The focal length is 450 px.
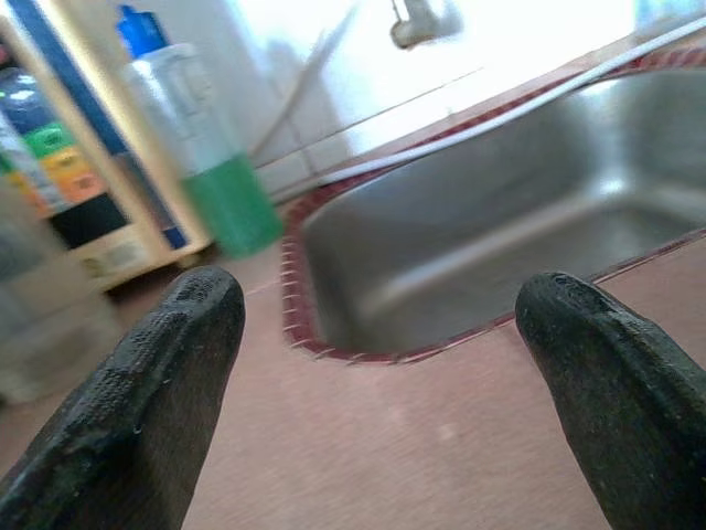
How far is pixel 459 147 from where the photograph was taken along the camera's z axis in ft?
1.634

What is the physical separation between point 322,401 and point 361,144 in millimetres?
432

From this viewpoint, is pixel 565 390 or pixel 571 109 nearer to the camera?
pixel 565 390

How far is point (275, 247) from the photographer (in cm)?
39.7

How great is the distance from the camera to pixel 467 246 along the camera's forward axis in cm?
54.4

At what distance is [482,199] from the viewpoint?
52.6 centimetres

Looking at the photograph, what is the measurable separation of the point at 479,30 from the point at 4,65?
1.589 feet

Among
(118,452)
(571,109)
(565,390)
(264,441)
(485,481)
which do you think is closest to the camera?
(118,452)

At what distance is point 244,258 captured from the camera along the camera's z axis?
15.90 inches

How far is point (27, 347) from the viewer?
302 millimetres

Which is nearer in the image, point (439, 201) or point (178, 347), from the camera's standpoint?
point (178, 347)

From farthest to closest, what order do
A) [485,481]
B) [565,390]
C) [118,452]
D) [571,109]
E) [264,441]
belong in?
[571,109]
[264,441]
[485,481]
[565,390]
[118,452]

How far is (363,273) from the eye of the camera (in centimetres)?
51.5

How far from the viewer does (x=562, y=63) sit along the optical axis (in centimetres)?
57.1

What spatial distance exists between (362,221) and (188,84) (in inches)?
9.17

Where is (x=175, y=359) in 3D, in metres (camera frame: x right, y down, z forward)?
(-0.028, 0.015, 0.069)

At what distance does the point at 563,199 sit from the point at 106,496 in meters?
0.569

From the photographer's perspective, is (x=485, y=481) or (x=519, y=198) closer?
(x=485, y=481)

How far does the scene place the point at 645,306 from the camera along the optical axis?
17.0 centimetres

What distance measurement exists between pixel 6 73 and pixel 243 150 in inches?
6.88

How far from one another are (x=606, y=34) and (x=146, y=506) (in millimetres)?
700

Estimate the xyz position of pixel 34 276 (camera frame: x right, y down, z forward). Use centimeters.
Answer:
(-22.1, 0.7, 30.4)

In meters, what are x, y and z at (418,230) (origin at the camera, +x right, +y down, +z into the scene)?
(0.074, -0.042, 0.530)
